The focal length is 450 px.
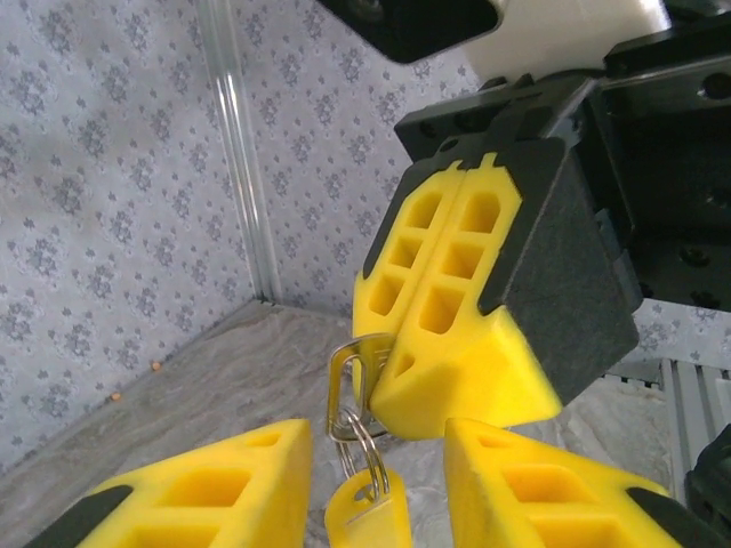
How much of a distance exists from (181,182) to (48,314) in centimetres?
28.6

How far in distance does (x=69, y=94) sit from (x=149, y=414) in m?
0.444

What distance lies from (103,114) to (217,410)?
0.445m

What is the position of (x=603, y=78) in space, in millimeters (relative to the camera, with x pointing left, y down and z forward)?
(-56, -47, 107)

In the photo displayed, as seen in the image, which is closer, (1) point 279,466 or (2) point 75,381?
(1) point 279,466

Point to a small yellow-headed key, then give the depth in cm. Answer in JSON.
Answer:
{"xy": [368, 520], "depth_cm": 10.1}

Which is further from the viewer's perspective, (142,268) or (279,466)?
(142,268)

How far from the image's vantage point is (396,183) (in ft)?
2.420

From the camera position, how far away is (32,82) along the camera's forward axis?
0.543m

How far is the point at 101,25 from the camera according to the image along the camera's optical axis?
0.603 m

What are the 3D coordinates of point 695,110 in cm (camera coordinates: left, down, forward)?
(-6.8, -3.5, 9.3)

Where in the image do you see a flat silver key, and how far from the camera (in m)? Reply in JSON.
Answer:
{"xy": [352, 368], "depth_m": 0.108}

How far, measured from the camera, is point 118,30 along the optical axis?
624 mm

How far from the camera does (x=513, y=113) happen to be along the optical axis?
10.5 cm

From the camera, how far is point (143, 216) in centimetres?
69.9

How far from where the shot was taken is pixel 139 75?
26.00 inches

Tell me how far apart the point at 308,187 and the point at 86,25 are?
39.3 cm

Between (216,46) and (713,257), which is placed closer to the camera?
(713,257)

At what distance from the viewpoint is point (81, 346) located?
0.638 metres

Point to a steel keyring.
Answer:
[362, 438]
